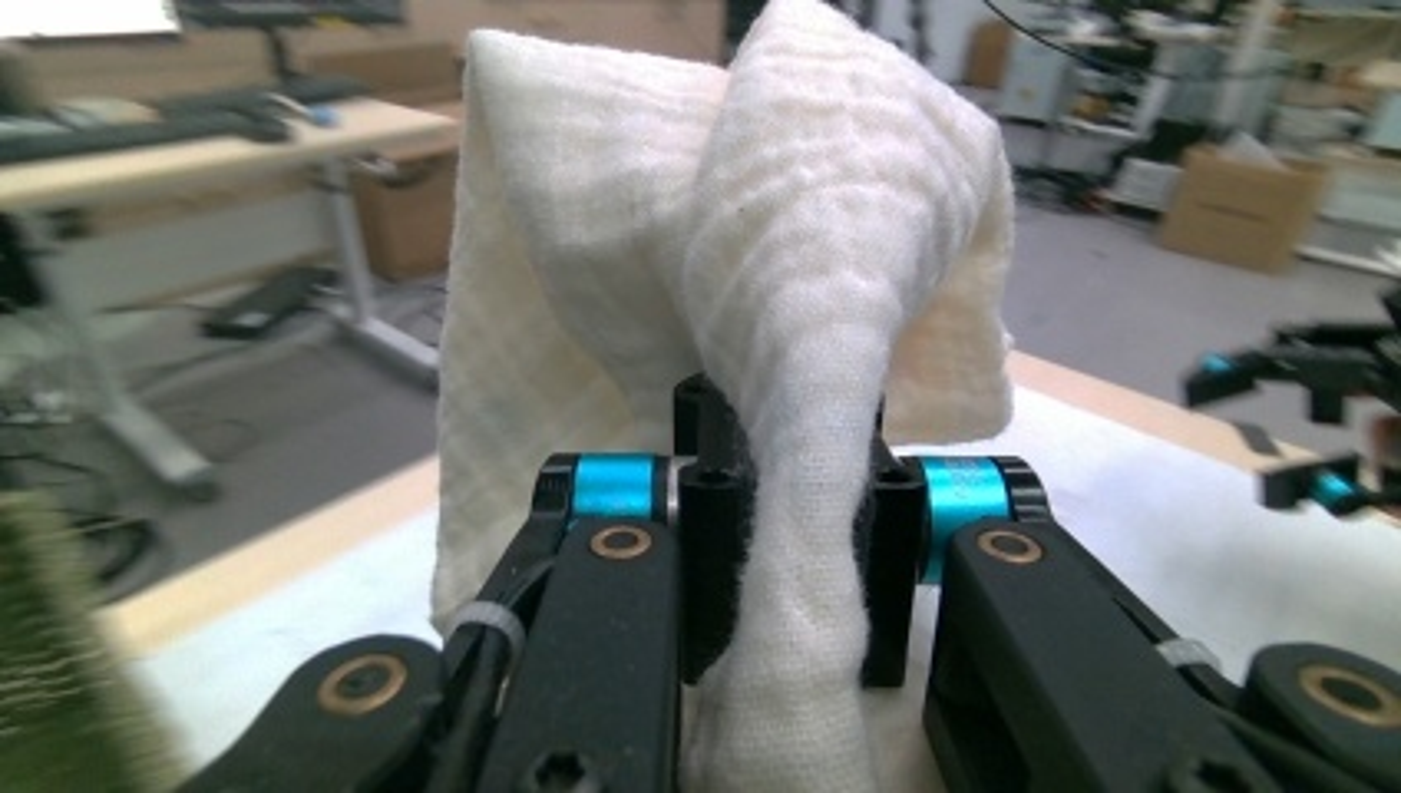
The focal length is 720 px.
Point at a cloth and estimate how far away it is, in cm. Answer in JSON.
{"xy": [778, 299], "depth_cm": 8.1}
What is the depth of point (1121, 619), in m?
0.062
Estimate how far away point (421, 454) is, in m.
1.584
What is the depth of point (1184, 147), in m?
3.017
